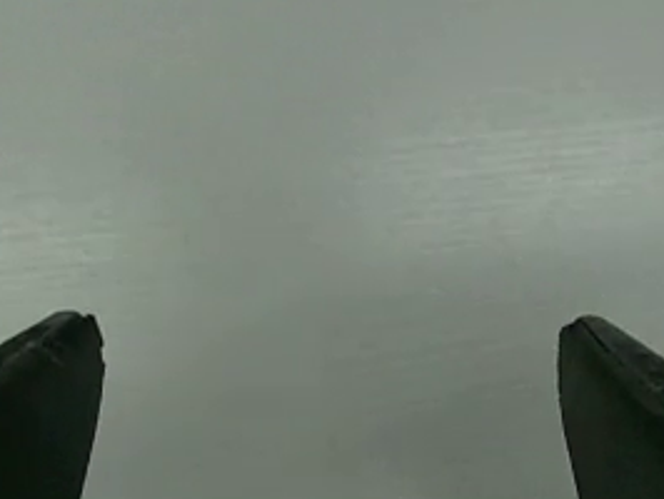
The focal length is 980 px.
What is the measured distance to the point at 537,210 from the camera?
314 mm

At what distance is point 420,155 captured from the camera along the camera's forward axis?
30.9cm

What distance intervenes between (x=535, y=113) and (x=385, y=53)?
5.3 centimetres

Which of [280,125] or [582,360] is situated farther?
[280,125]

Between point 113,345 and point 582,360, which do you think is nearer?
point 582,360

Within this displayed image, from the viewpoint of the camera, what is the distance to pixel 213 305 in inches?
11.68

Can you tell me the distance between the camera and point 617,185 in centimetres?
31.9

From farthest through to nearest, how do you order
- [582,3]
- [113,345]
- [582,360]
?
[582,3] → [113,345] → [582,360]

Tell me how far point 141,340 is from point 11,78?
0.09 m

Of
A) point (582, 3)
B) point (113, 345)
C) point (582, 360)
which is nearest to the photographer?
point (582, 360)

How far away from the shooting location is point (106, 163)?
0.29 metres

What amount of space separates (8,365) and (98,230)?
0.17 meters

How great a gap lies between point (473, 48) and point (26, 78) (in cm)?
13.9

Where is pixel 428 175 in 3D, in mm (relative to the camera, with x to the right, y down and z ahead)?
(31, -23, 309)

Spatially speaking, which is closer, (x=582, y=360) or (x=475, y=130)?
(x=582, y=360)

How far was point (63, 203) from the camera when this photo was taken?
29.1cm

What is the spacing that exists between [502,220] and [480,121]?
0.03 m

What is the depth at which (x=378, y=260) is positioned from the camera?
0.30 meters

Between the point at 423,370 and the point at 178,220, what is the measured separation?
0.290ft

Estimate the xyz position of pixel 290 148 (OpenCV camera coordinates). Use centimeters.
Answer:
(-1.3, -3.1, 30.3)

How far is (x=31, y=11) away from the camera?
29.3 cm

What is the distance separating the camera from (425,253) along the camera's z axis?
0.31m

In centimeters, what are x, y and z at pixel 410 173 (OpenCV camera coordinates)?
(2.5, -2.4, 30.8)
